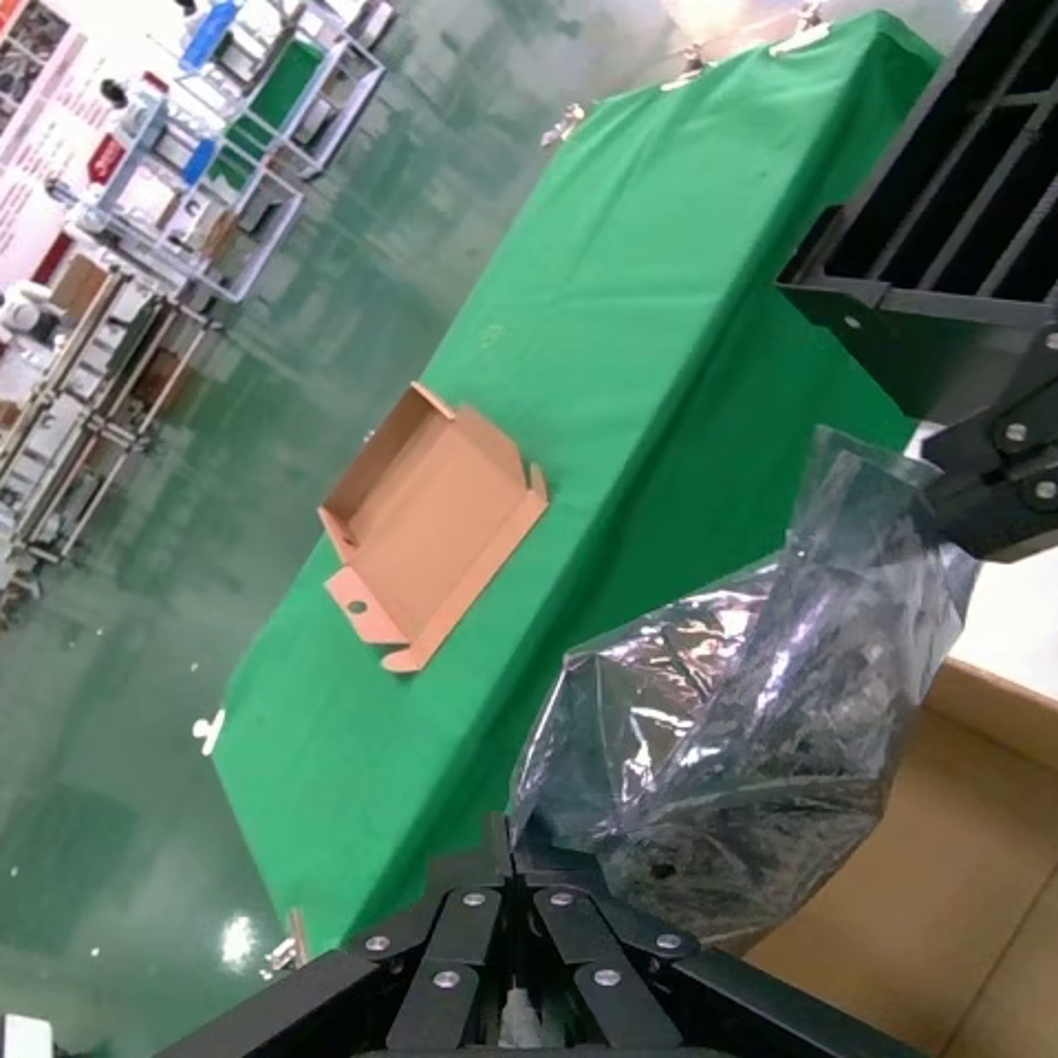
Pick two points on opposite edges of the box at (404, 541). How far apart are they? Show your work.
Real size ≈ 30.0 cm
Edges: (346, 618), (494, 426)
Size in pixels = √((494 − 346)² + (618 − 426)²) = 242 px
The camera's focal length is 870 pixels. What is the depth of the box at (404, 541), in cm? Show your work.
Distance from the camera = focal length × real size / size in pixels = 870 × 30.0 / 242 = 107.9 cm
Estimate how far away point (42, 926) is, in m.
3.74
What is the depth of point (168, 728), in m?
3.81
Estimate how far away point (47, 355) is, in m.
6.91
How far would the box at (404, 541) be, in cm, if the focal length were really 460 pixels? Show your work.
Distance from the camera = focal length × real size / size in pixels = 460 × 30.0 / 242 = 57.0 cm
